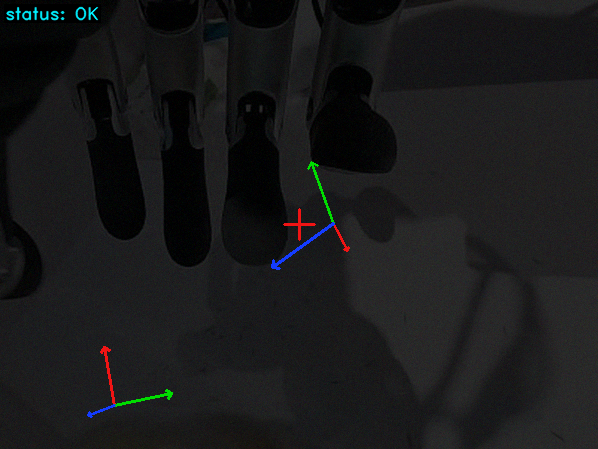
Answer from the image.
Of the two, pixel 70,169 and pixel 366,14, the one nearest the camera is pixel 366,14.
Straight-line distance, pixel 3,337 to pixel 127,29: 208 millimetres.
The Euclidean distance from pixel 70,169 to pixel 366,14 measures 233 millimetres.
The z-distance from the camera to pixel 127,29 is 289 millimetres.
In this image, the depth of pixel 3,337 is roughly 241 millimetres.
